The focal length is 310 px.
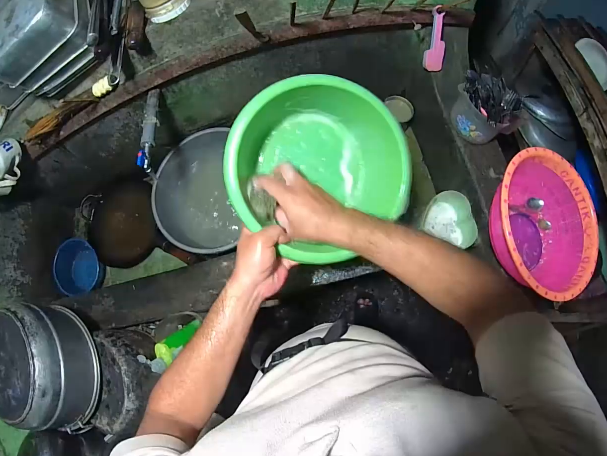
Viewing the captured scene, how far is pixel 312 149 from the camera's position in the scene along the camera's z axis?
1.690 feet

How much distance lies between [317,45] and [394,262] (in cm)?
58.5

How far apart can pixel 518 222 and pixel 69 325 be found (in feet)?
3.923

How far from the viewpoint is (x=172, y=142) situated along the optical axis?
874 millimetres

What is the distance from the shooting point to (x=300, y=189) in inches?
16.48

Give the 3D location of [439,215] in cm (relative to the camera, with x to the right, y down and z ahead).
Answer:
(34.2, -3.8, 71.9)

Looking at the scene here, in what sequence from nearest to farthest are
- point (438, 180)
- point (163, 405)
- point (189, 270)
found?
point (163, 405), point (189, 270), point (438, 180)

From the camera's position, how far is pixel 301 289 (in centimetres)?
146.3

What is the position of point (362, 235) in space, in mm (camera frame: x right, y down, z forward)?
(75, 9, 387)

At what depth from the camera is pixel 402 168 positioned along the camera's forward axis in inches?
18.27

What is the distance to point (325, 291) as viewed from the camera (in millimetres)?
1484

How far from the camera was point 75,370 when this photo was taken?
1.731 ft

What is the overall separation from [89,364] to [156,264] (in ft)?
1.643

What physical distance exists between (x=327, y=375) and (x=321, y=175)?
332mm

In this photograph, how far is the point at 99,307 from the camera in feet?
2.507

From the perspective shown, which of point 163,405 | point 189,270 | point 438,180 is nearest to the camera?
point 163,405

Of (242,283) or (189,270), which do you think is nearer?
(242,283)

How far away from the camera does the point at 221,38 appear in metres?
0.558

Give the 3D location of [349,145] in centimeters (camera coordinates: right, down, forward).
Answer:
(8.4, -14.9, 53.4)

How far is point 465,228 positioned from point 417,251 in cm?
43.0

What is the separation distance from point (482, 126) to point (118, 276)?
1.268m

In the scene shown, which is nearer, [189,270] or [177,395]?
[177,395]
